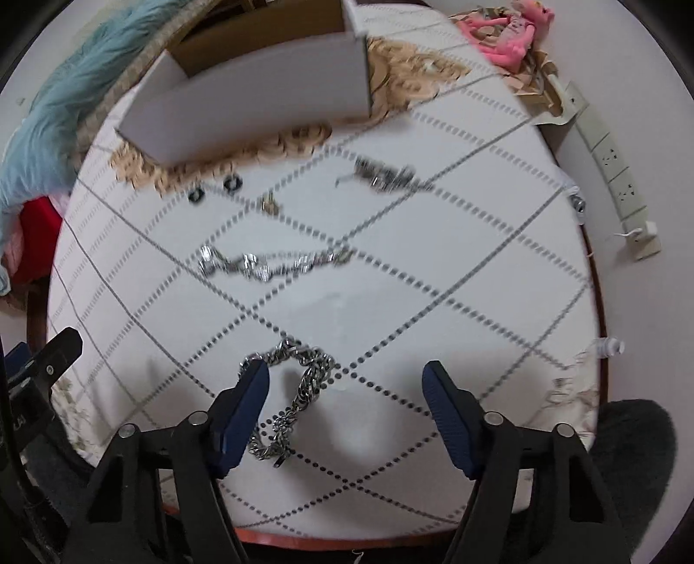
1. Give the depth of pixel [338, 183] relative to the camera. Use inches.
6.0 in from the camera.
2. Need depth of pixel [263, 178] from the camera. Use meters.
It's 0.160 m away.
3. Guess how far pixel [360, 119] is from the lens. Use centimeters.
Roughly 15.9 cm.
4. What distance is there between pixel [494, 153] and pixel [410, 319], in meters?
roughly 0.129 m
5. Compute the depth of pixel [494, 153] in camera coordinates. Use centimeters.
Looks like 14.3 cm.
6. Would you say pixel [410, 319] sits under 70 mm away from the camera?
No.
